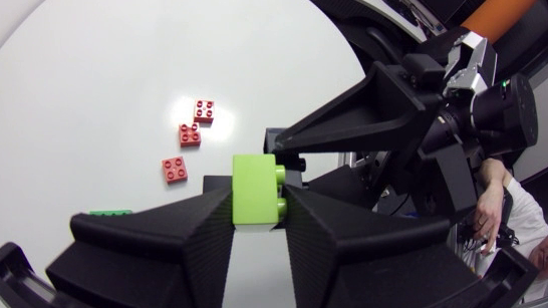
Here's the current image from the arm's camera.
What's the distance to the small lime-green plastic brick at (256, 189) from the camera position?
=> It's about 10.7 cm away.
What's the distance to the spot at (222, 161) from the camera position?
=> It's about 34.8 cm away.
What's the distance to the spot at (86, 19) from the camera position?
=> It's about 31.2 cm away.
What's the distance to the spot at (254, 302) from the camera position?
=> It's about 29.4 cm away.
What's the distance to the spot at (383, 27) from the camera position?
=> It's about 112.4 cm away.
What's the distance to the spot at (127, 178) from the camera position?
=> It's about 28.1 cm away.
